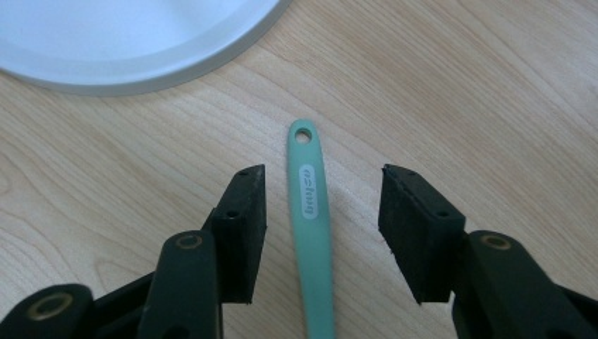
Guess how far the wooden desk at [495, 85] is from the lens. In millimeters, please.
158
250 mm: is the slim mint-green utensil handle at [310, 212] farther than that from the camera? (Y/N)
N.
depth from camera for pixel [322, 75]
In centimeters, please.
15
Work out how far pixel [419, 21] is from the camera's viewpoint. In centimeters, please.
16
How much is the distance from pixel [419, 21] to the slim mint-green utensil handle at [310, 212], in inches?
5
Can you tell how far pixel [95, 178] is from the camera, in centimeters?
14
